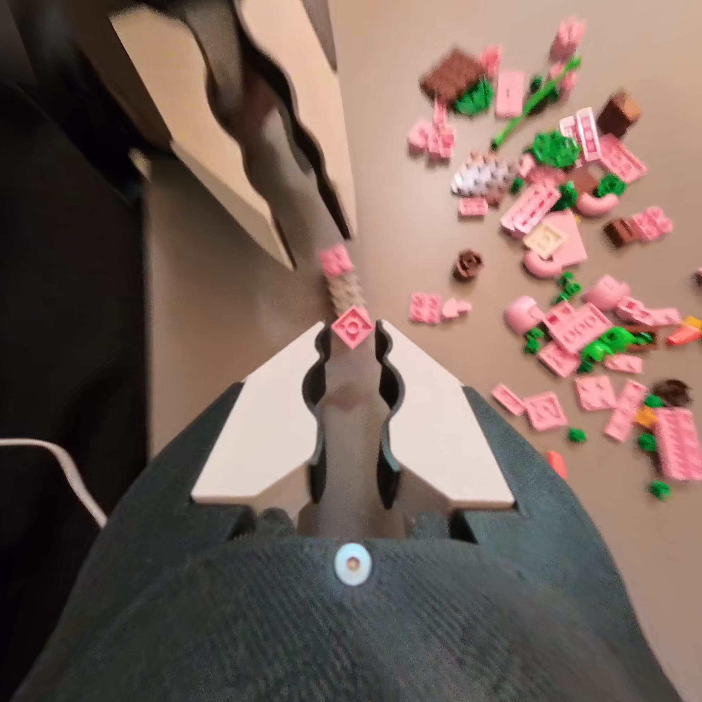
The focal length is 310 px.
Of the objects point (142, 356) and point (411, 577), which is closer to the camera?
point (411, 577)

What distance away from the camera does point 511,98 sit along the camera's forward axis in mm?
202

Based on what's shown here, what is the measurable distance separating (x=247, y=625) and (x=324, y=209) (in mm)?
214

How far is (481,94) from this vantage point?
0.204 metres

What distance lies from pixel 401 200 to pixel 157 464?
197 mm

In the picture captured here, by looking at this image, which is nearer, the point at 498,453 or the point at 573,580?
the point at 573,580

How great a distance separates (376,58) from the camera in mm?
227

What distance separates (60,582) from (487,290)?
0.293 metres

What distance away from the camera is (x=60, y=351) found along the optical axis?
180 mm

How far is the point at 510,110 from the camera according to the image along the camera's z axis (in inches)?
7.89

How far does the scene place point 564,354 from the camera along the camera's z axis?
0.544ft

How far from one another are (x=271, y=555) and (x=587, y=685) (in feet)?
0.148

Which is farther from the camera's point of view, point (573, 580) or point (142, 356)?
point (142, 356)

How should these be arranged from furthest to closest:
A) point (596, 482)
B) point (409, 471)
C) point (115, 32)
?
1. point (596, 482)
2. point (115, 32)
3. point (409, 471)

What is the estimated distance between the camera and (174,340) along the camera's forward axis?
0.676 ft

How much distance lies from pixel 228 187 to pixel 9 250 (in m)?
0.153

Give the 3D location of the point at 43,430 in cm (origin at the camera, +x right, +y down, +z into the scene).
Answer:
(-16.3, 4.2, 16.7)

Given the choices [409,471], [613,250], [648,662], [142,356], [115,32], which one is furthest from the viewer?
[142,356]

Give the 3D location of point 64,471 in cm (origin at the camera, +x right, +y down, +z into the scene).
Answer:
(-15.6, 6.6, 17.0)

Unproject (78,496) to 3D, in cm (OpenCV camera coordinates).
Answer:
(-14.7, 7.9, 17.0)

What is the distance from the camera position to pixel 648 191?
7.13 inches

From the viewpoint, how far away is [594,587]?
0.165 ft

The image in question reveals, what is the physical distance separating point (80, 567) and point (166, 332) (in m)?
0.142
